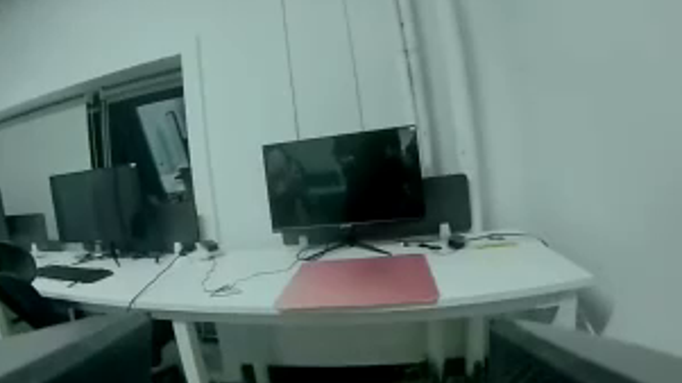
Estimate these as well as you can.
Depth to the monitor at (343,184), please.
~134.0 cm.
depth from camera for the desk mat at (361,282)
~100.5 cm.
Is the monitor at (343,184)'s width under 20 cm? Answer yes or no.
No.
